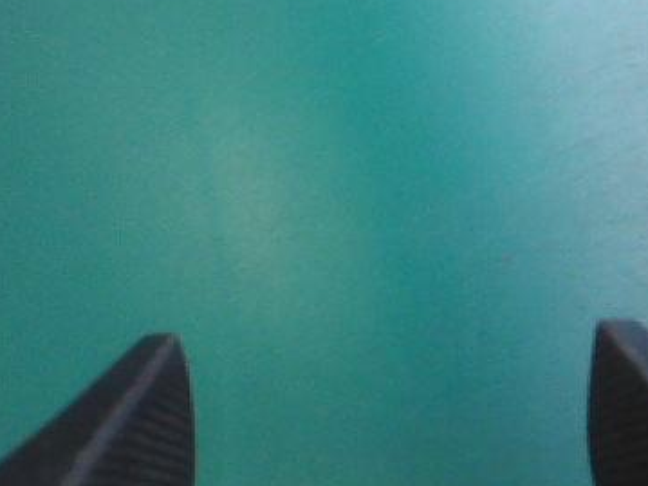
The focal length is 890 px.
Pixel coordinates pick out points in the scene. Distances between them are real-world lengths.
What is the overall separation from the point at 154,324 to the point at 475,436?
0.150 metres

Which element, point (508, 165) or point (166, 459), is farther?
point (508, 165)

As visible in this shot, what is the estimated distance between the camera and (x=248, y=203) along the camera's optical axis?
40.1 centimetres

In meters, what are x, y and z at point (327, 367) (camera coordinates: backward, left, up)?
(-0.359, -0.002, -0.049)

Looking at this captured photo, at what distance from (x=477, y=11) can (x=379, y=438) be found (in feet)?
0.617

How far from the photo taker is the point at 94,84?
1.515 feet

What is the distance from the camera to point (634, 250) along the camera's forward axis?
1.072 feet

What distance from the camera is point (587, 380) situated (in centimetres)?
31.9

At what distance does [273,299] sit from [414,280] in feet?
0.202

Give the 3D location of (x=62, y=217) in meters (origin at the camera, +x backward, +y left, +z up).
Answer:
(-0.439, 0.125, 0.013)

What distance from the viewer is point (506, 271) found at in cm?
34.3

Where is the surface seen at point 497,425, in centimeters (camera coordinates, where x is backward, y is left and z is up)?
(-32.6, -6.2, -6.5)

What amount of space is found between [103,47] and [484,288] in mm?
247

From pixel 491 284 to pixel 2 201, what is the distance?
254 mm

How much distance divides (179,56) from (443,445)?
0.233 metres

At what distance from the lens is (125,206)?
1.399 feet

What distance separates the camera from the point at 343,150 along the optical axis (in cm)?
39.1

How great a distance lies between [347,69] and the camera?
40.5 centimetres

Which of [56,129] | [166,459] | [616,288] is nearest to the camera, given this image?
[166,459]

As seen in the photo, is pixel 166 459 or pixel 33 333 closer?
pixel 166 459

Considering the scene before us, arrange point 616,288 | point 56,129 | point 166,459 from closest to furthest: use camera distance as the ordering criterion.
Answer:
point 166,459 < point 616,288 < point 56,129

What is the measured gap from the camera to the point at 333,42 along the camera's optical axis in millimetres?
413
